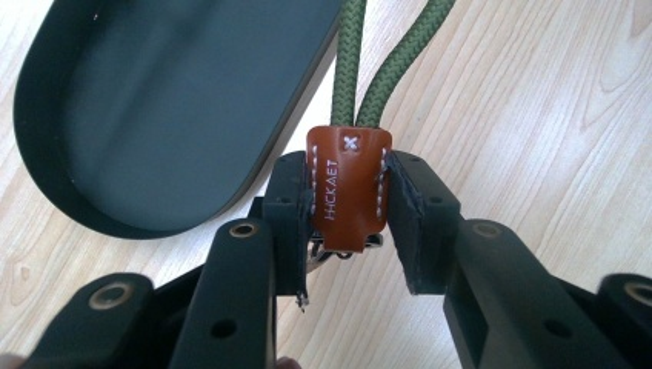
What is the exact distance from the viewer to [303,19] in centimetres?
23.0

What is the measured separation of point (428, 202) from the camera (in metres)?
0.079

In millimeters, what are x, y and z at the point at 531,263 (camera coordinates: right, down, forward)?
(41, 16, 66)

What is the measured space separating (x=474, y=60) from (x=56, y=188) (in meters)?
0.291

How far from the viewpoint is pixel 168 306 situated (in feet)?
0.225

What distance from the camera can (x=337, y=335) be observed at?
235 millimetres

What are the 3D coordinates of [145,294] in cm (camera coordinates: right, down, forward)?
(-3.3, 2.0, 6.0)

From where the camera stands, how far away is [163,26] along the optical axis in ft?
0.758

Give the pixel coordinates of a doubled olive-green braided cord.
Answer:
[389, 77]

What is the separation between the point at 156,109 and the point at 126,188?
5.9cm

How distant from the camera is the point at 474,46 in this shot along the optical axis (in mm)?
229

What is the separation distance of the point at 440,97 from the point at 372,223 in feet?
0.526

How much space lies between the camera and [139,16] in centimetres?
23.1

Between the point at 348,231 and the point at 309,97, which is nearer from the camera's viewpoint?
the point at 348,231

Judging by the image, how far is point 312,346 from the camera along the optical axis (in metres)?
0.235

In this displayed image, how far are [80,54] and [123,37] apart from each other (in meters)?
0.031

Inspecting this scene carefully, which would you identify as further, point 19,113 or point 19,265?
point 19,265

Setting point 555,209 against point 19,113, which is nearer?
point 19,113
